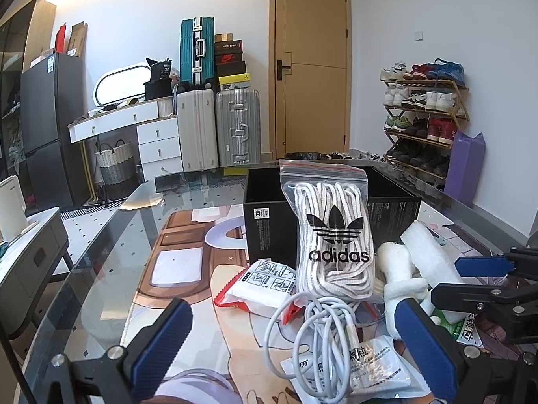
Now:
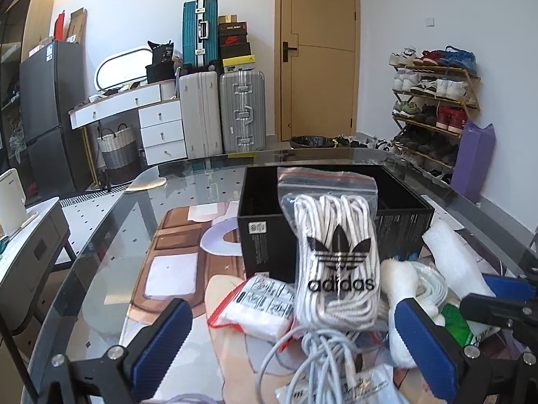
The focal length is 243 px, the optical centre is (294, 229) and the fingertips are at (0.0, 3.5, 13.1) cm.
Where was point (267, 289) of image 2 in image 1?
[270, 270]
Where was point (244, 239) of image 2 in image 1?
[249, 224]
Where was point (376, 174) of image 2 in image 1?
[367, 170]
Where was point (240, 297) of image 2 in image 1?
[245, 277]
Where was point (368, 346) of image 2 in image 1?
[367, 321]
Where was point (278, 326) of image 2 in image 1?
[282, 300]
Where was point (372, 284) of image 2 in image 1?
[367, 256]
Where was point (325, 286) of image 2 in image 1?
[324, 256]
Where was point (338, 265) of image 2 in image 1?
[335, 239]
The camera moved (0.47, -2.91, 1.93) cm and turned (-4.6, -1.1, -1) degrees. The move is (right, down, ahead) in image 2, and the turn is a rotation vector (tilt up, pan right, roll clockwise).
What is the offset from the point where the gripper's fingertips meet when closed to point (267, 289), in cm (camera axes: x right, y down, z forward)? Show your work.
Match in image 1: (270, 270)
Lens distortion: small
With the camera's turn undone = (270, 270) rotated by (4.6, 1.1, 1) degrees = (274, 250)
Disparity in y = 250 - 289 = -39 px
Pixels from centre = 250 - 229 = 21 px
Depth = (focal length × move down - pixels from centre × move ahead) / disparity = (243 × (-2.91) - 21 × 1.93) / (-39) = (-707.13 - 40.53) / (-39) = -747.66 / (-39) = 19.2 cm
Right of the camera ≈ -2.2 cm
Down from the camera ≈ 4.9 cm
From the fingertips = (right, down, depth) - fingertips = (-2.2, 4.9, 19.2) - (0.0, 3.5, 13.1) = (-2.2, 1.4, 6.1) cm
Between the fingers? no
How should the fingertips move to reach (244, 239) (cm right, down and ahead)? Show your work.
Match in image 1: (249, 224)
Lens distortion: small
With the camera's turn undone = (249, 224) rotated by (4.6, 1.1, 1) degrees = (254, 204)
Disparity in y = 204 - 239 = -35 px
Pixels from centre = 204 - 229 = -25 px
Depth = (focal length × move down - pixels from centre × move ahead) / disparity = (243 × (-2.91) - (-25) × 1.93) / (-35) = (-707.13 - (-48.25)) / (-35) = -658.88 / (-35) = 18.8 cm
Right of the camera = (x - centre x) × depth / focal length = (244 - 294) × 18.8 / 243 = -3.9 cm
Down from the camera = (y - centre y) × depth / focal length = (239 - 229) × 18.8 / 243 = 0.8 cm
From the fingertips = (right, down, depth) - fingertips = (-3.9, 0.8, 18.8) - (0.0, 3.5, 13.1) = (-3.9, -2.7, 5.7) cm
Between the fingers? no
